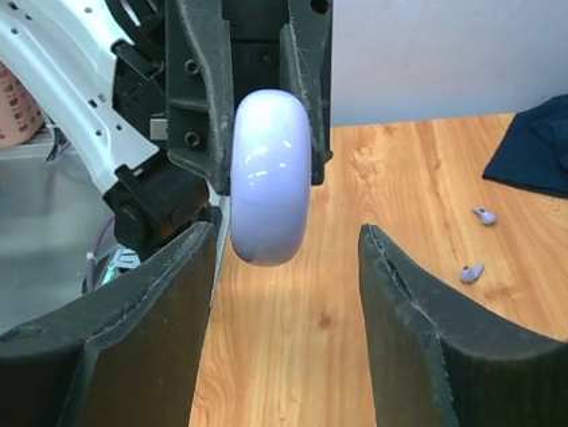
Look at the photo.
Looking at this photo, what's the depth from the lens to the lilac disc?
13.0 centimetres
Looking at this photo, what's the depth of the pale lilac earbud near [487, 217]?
57.4 centimetres
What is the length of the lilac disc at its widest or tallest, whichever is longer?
4.6 centimetres
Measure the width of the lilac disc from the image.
2.0 centimetres
